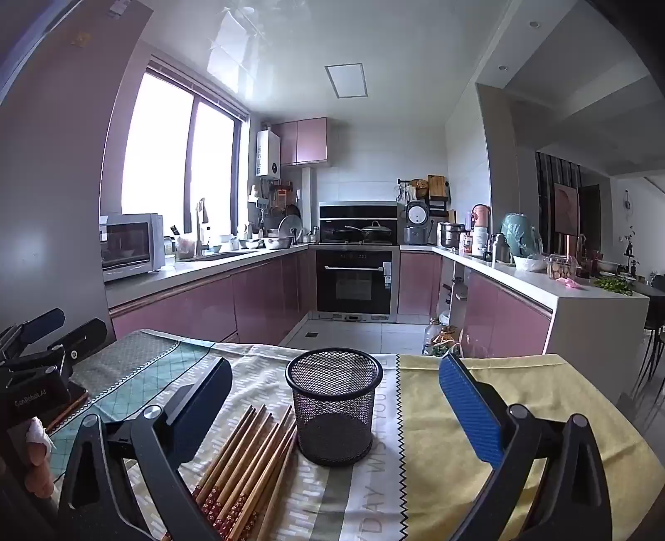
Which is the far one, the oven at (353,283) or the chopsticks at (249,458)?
the oven
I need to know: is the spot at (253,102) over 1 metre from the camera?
yes
